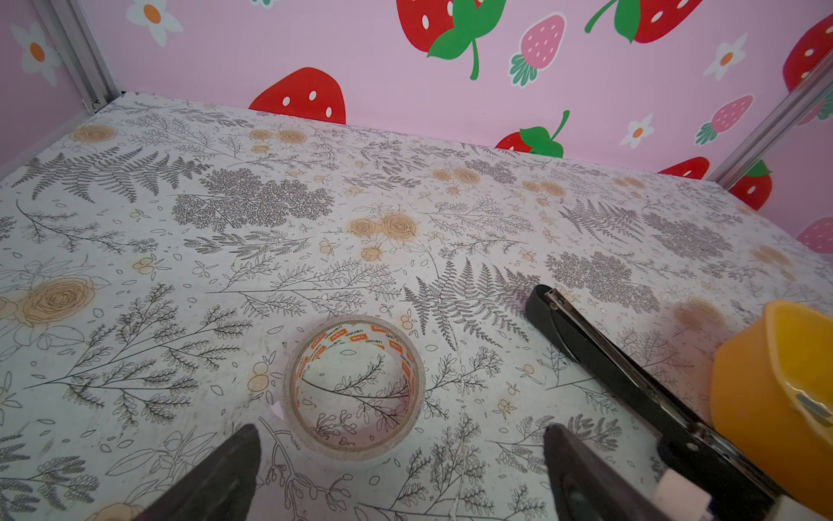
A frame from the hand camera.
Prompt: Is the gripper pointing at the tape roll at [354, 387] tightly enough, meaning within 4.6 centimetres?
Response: no

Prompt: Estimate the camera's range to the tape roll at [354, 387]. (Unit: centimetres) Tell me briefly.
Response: Somewhere near 20.7 centimetres.

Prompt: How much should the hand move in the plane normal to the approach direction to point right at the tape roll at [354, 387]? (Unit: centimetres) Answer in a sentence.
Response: Shift 3.4 centimetres to the left and 7.3 centimetres down.

